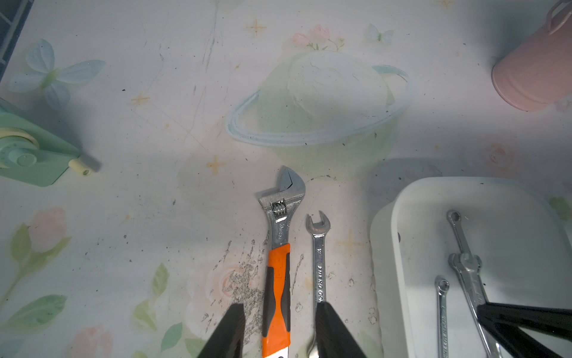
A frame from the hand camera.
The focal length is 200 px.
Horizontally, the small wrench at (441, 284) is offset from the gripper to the right.
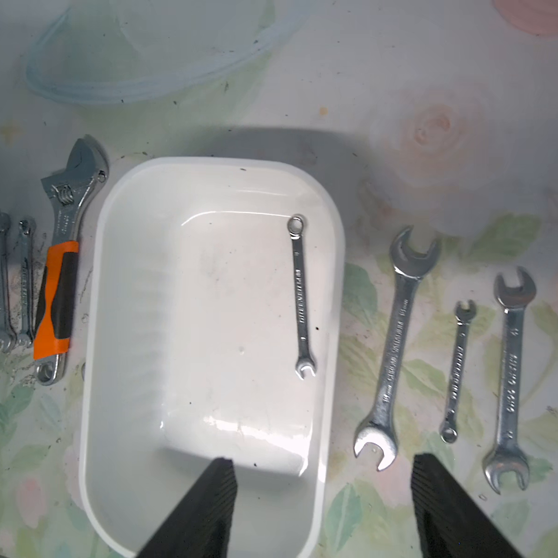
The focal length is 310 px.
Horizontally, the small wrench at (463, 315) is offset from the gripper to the right.
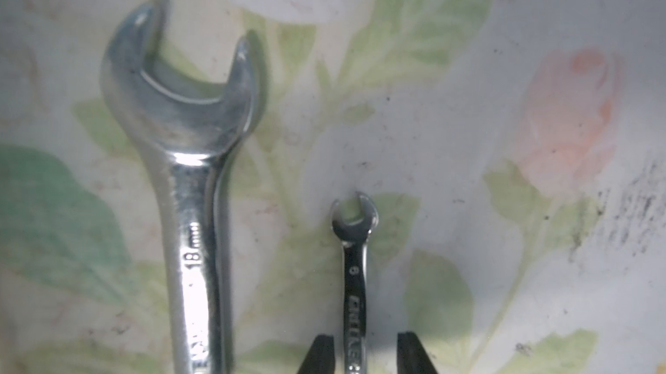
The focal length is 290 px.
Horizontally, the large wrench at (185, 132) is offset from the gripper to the left.
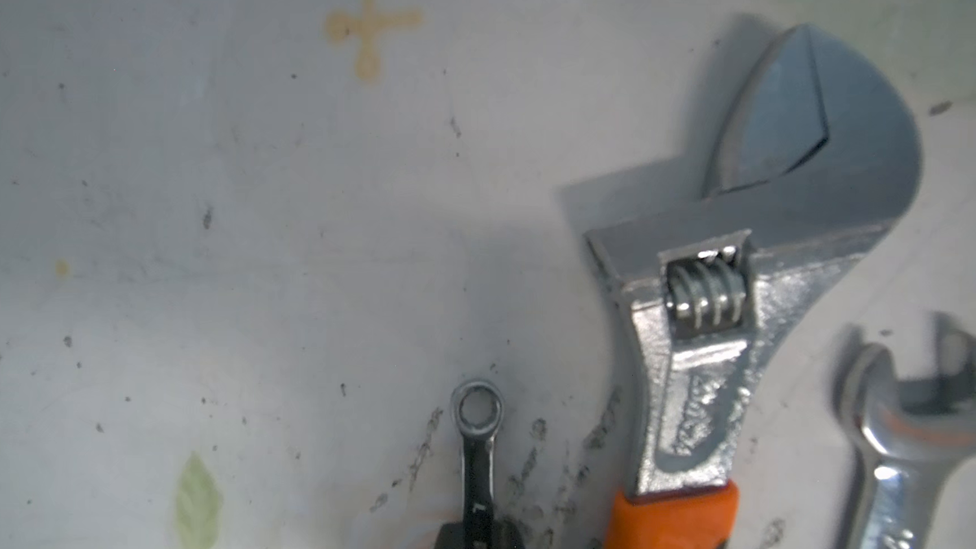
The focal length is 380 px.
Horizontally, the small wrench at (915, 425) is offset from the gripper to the right.
